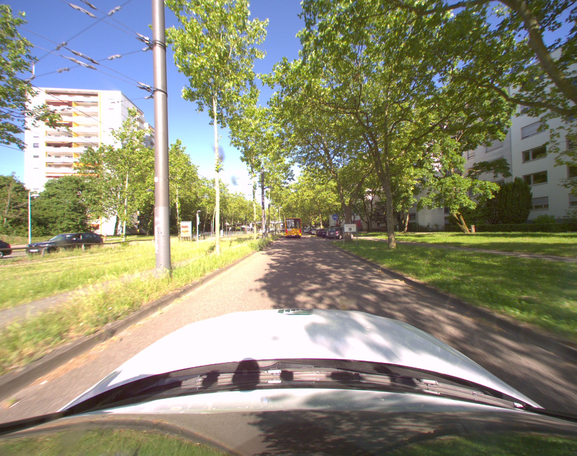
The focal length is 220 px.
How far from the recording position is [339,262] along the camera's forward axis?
936cm

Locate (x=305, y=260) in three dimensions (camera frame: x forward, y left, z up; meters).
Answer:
(9.98, -0.61, -1.55)

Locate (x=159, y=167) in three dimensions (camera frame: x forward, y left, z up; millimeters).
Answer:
(5870, 3630, 1598)

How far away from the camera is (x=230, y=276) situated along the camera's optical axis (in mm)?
6854

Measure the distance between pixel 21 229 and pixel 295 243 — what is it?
1585 inches

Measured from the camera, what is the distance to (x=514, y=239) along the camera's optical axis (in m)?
13.6

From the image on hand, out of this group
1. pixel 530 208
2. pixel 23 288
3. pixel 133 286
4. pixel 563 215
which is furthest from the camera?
pixel 530 208

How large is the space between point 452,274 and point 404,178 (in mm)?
12304

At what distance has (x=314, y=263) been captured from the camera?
915cm

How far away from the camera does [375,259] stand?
8619 mm

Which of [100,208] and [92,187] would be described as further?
[92,187]

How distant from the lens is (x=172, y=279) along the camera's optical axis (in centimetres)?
568

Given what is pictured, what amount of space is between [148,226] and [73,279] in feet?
196

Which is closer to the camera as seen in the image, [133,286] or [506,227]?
[133,286]

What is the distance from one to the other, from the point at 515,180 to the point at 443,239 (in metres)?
14.5

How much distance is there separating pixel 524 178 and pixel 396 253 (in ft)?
90.1

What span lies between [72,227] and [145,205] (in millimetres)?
11446

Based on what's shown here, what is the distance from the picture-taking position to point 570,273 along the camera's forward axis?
5877 millimetres

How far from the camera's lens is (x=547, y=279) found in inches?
201

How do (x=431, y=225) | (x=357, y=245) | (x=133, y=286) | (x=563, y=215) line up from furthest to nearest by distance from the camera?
(x=431, y=225), (x=563, y=215), (x=357, y=245), (x=133, y=286)

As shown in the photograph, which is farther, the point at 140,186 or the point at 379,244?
the point at 140,186

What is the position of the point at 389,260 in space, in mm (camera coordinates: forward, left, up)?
(7875, -3547, -1206)

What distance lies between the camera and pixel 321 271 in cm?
742
